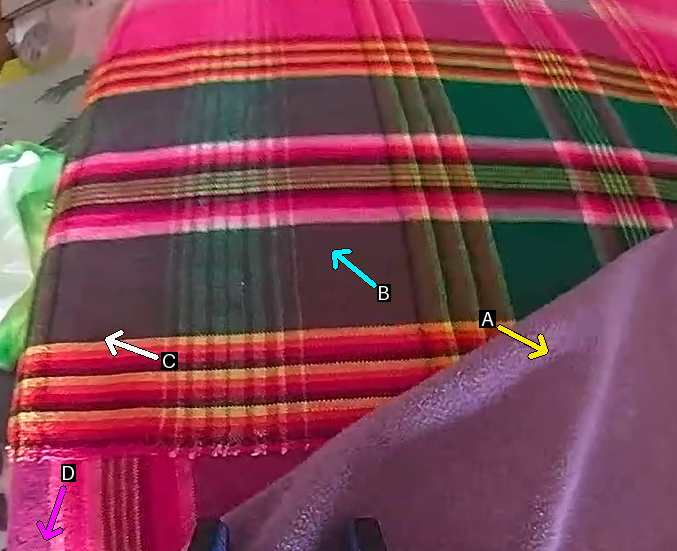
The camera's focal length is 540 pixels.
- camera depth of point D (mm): 117
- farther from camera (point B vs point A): point B
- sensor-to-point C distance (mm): 146
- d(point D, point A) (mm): 143
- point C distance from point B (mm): 72
